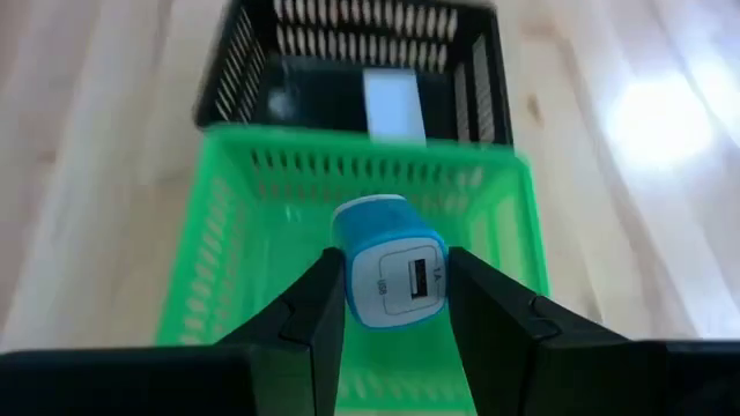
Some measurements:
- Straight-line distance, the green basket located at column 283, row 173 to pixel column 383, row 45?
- About 12.1 cm
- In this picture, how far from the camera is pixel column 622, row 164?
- About 25.6 cm
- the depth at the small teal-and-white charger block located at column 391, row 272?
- About 10.0 cm
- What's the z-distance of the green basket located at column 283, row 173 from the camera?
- About 19.4 cm
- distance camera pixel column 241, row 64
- About 22.1 cm
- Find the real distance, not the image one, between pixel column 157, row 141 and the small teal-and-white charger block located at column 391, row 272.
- About 19.6 cm
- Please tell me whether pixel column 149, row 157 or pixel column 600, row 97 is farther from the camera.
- Pixel column 600, row 97
